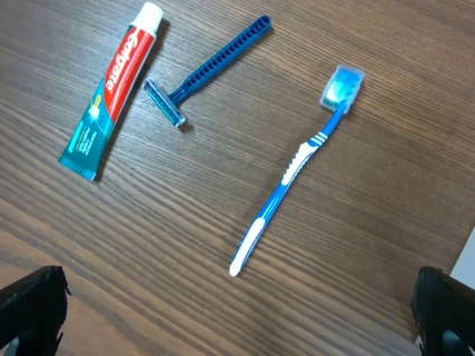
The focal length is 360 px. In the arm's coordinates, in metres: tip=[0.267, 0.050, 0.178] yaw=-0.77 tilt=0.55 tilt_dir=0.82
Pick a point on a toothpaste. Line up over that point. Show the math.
Toothpaste: pixel (111, 91)
Going straight down, the gripper lands at: (242, 222)
Error right in the image ≈ -0.102 m
Error up in the image ≈ 0.099 m
Image right, in the arm's axes = (cos(yaw), sin(yaw)) = (cos(-0.77), sin(-0.77)) = (0.718, -0.696)
Image up, in the arm's axes = (-sin(yaw), cos(yaw)) = (0.696, 0.718)
Move = error right × image right + error up × image up = -0.102 × (0.718, -0.696) + 0.099 × (0.696, 0.718) = (-0.004, 0.142) m
Target = tip + move = (0.267, 0.050) + (-0.004, 0.142) = (0.263, 0.192) m
Distance to move = √((-0.004)² + 0.142²) = 0.142 m
Lined up before the move (within 0.02 m)? 0.142 ≥ 0.02, so no
